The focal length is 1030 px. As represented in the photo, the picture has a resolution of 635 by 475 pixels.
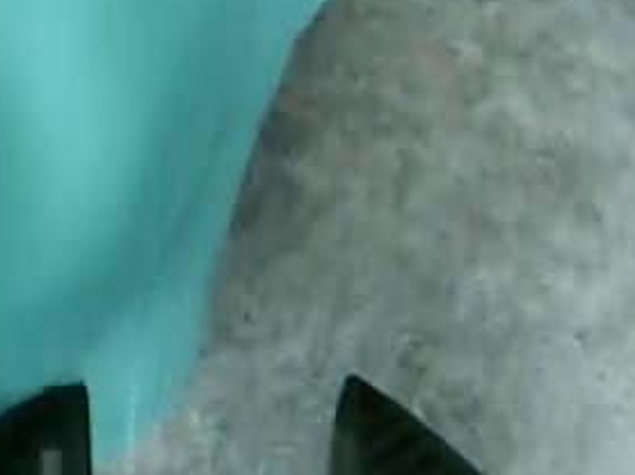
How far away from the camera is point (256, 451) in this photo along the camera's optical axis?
0.523 ft

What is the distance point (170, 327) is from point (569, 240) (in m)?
0.058

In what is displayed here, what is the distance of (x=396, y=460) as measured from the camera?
0.120 metres

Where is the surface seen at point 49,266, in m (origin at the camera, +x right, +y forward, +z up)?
(-0.035, 0.130, -0.004)

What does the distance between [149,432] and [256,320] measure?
0.025 meters

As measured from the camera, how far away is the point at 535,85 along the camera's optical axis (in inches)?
5.55

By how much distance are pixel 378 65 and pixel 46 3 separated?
4.3cm

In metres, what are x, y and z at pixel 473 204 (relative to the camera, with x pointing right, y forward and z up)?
(0.021, 0.147, 0.005)

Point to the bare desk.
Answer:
(611, 149)

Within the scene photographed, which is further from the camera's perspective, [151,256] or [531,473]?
[531,473]

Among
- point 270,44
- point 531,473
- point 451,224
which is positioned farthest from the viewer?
point 531,473

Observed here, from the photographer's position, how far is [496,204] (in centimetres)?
14.8

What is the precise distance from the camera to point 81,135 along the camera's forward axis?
0.405ft

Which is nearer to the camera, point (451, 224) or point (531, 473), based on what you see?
point (451, 224)

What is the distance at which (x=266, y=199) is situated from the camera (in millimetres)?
140

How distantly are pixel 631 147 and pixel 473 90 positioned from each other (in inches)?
0.97

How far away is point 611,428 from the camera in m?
0.170

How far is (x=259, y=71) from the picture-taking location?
0.423 feet
